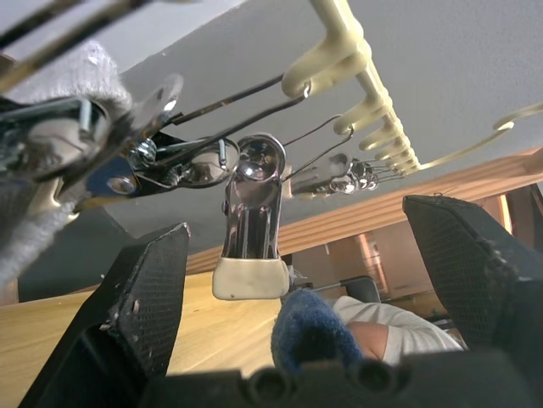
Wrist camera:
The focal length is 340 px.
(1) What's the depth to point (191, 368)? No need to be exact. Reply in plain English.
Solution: The camera sees point (191, 368) at a depth of 34 cm.
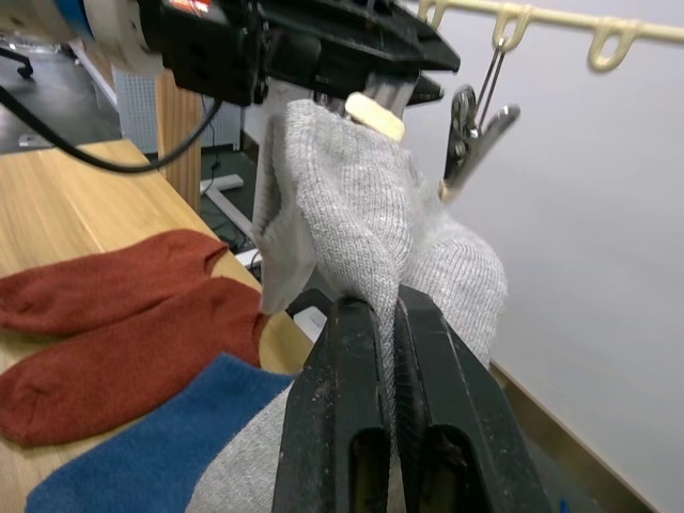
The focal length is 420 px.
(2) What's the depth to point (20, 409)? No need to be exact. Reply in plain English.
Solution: The camera sees point (20, 409) at a depth of 24 cm.
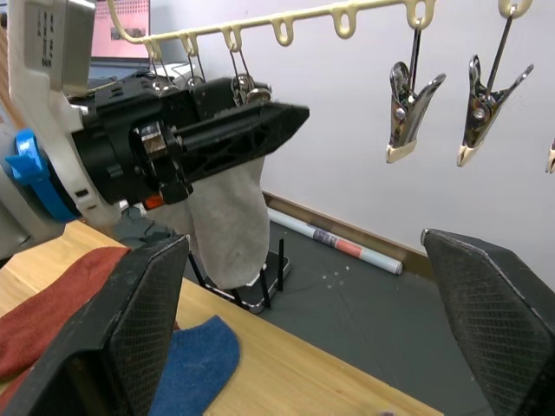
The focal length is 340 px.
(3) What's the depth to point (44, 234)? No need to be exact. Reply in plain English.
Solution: The camera sees point (44, 234) at a depth of 16 cm.
